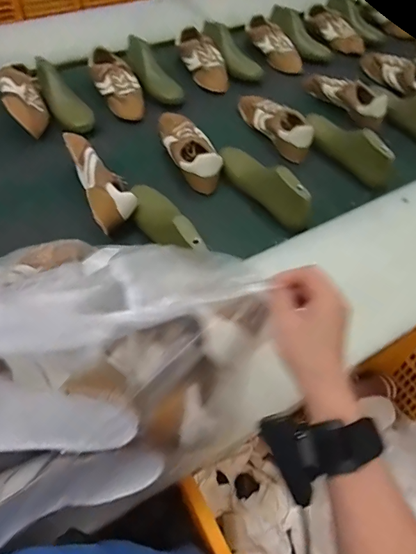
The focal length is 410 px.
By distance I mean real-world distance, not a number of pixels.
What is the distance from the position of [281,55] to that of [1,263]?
109.0 centimetres

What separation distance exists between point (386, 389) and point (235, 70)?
0.97 m

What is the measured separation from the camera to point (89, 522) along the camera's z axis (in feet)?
1.52

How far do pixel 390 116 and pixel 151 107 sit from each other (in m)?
0.62

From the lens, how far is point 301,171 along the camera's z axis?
1.02 metres

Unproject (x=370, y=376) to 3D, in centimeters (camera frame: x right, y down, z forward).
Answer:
(40.7, 25.0, 101.7)

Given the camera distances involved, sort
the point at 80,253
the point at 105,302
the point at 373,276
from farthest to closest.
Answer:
the point at 373,276 > the point at 80,253 > the point at 105,302

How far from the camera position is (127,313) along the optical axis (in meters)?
0.35

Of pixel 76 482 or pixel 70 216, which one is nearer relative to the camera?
pixel 76 482

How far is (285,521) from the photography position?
811 millimetres

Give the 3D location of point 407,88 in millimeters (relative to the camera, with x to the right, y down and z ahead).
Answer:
(553, -523, 1124)

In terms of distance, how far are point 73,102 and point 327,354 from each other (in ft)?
3.09

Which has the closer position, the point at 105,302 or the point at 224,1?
the point at 105,302

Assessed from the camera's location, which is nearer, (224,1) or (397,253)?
(397,253)

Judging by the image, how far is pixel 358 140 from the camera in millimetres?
940

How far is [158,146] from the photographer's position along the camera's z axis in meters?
0.97

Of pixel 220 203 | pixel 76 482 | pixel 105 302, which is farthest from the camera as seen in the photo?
pixel 220 203

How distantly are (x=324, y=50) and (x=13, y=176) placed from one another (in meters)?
1.00

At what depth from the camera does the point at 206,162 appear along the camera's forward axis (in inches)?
32.82

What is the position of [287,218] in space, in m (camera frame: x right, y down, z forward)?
(0.158, -0.116, 0.802)

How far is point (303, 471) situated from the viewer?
322 mm

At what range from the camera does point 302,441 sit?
12.81 inches

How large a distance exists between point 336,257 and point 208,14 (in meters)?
1.17
